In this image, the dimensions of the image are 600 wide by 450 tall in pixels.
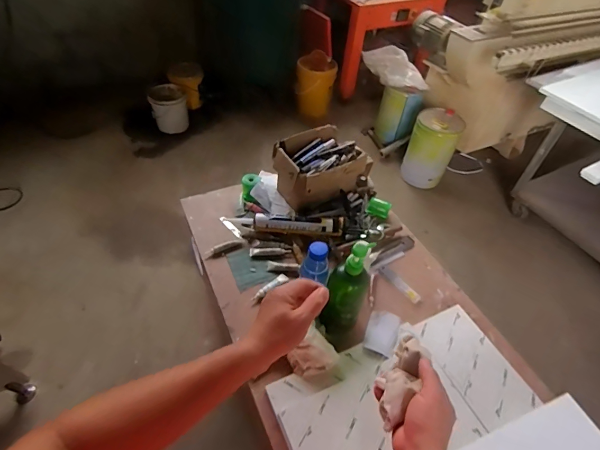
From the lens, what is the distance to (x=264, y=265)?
3.289 feet

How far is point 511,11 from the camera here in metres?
2.097

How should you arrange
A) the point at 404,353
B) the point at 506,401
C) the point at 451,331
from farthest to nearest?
the point at 451,331 → the point at 506,401 → the point at 404,353

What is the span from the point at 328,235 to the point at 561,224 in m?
2.034

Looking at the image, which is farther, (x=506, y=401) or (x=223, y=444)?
(x=223, y=444)

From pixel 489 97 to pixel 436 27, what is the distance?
0.581 m

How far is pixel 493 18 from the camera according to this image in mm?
2134

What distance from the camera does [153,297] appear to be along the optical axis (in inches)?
73.13

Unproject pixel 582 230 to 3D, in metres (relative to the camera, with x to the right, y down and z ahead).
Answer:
(1.725, 0.031, 2.240)

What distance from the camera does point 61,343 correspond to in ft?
5.658

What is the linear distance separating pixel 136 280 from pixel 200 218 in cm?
104.1

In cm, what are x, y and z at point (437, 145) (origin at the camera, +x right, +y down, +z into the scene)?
(86.9, -50.4, 232.3)

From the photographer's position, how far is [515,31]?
220.1cm

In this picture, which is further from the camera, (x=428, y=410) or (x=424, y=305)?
(x=424, y=305)

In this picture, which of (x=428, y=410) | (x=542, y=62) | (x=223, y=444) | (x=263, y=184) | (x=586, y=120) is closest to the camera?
(x=428, y=410)

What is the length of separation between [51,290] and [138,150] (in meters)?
1.215

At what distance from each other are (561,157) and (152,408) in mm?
2579

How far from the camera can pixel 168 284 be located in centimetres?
191.0

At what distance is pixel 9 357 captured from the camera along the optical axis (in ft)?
5.530

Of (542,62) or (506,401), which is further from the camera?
(542,62)

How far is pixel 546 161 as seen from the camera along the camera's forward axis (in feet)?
7.461

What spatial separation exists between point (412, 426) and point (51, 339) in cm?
184.4

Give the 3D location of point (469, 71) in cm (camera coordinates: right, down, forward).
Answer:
(102.5, -92.9, 222.1)
